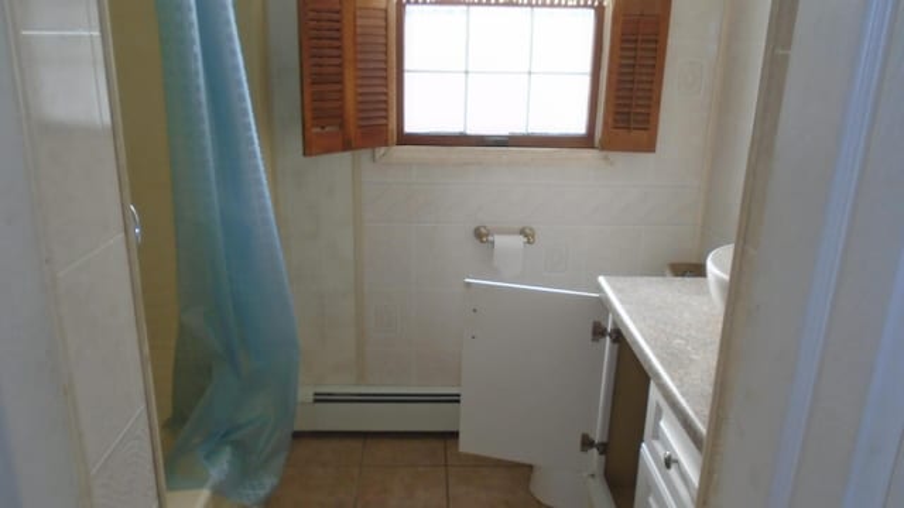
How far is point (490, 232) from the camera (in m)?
2.51
